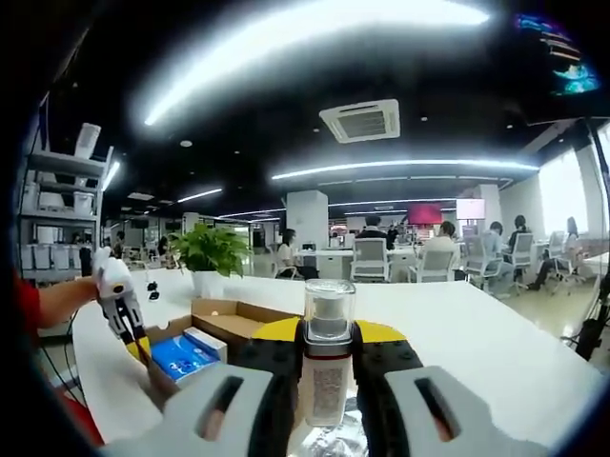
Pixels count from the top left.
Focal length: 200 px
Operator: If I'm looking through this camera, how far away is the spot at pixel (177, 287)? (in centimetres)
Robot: around 88 cm
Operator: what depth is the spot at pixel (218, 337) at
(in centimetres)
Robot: around 30 cm
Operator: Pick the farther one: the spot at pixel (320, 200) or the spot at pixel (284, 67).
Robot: the spot at pixel (320, 200)
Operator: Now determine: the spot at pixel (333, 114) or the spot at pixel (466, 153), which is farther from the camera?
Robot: the spot at pixel (466, 153)
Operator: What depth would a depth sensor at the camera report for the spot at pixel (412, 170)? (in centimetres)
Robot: around 422 cm
